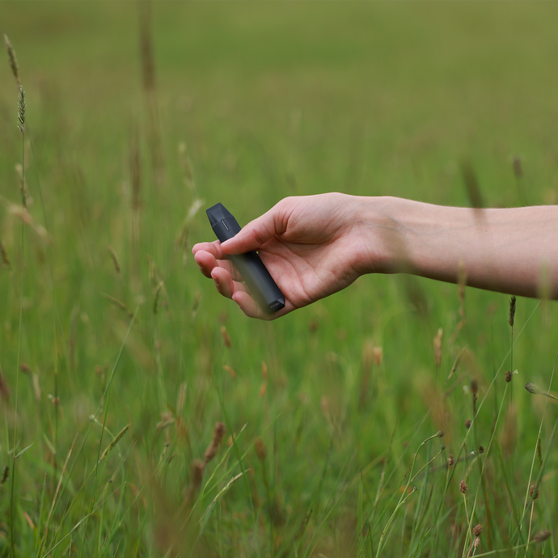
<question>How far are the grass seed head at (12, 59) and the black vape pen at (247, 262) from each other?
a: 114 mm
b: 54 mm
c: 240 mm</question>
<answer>c</answer>
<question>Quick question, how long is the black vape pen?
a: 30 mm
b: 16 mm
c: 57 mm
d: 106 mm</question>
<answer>d</answer>
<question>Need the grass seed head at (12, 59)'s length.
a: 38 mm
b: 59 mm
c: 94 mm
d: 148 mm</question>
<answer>a</answer>
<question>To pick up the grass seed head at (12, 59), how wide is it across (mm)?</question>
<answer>6 mm</answer>
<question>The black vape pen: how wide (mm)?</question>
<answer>21 mm</answer>
